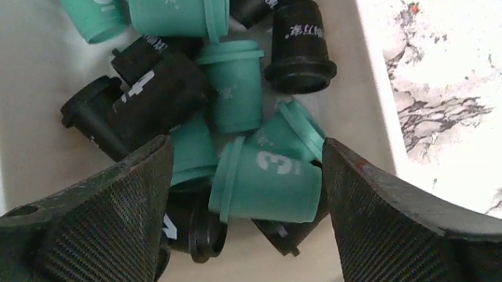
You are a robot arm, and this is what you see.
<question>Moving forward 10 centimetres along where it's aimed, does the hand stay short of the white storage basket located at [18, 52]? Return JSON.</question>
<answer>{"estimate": false}</answer>
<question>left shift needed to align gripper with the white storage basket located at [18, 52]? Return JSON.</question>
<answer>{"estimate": true}</answer>
